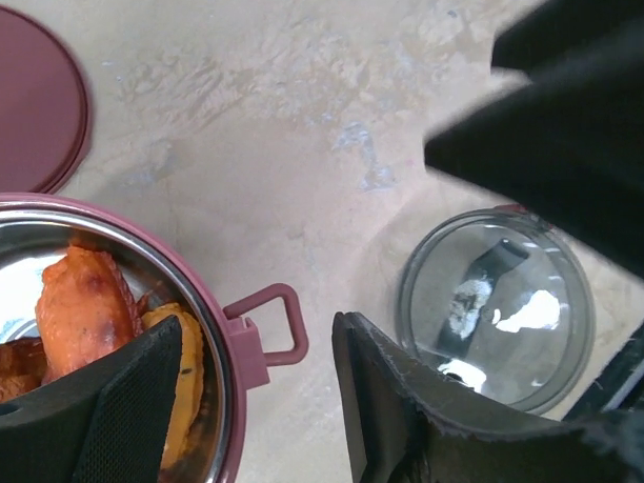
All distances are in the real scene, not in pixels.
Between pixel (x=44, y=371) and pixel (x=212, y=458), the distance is 7.4cm.
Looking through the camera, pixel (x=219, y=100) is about 32.2cm away.
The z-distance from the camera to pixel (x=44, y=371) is 16.7cm.
